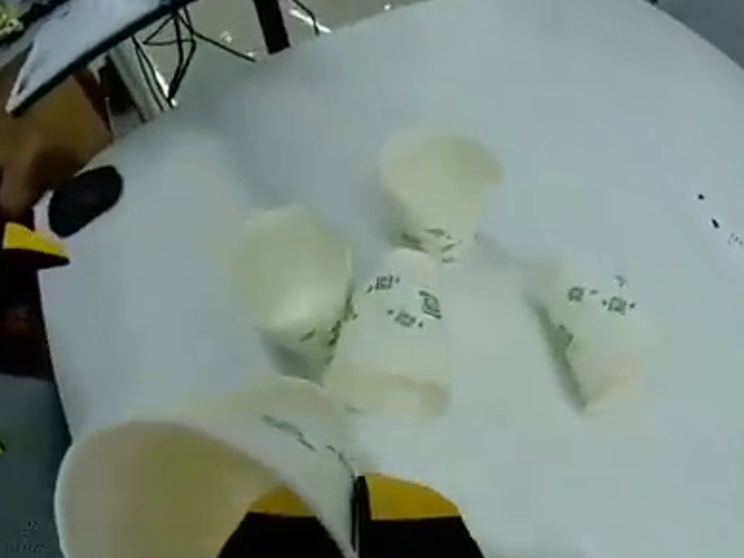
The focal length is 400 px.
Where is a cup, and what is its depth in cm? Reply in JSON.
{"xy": [437, 178], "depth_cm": 23.3}
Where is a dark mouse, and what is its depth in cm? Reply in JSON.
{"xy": [85, 197], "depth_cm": 34.7}
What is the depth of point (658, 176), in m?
0.31
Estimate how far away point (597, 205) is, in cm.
30.3
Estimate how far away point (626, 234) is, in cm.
28.7
